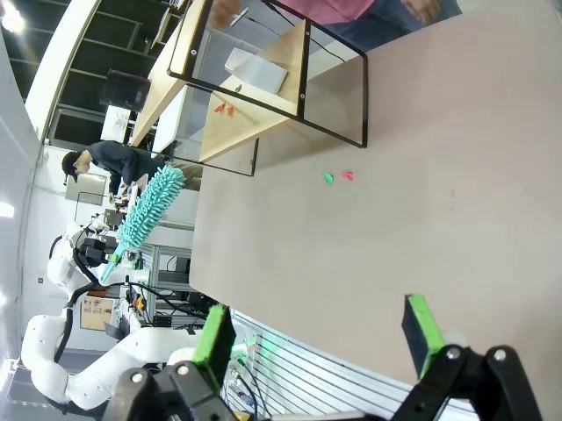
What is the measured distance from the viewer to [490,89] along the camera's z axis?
0.356 meters

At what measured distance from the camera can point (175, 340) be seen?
2.788ft

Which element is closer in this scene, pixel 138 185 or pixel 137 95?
pixel 137 95

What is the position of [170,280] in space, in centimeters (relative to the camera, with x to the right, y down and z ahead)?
(-88.5, 50.9, 237.9)

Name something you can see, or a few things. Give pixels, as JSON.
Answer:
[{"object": "shelf", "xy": [255, 97]}]

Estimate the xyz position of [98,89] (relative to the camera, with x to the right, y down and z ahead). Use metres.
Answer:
(-3.080, -2.129, 4.395)

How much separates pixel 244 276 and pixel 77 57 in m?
5.501

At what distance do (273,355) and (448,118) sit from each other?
0.788 m

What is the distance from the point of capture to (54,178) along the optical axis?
422.3 cm

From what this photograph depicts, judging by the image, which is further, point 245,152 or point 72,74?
point 72,74

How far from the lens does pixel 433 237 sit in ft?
1.365

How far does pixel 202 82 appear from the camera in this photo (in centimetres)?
38.2

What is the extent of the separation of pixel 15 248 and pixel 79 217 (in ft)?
4.170

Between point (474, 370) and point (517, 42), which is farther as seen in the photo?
point (517, 42)

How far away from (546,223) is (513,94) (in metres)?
0.181

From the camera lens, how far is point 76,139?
4339 mm

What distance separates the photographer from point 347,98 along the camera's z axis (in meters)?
0.604

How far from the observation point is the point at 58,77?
395.1cm
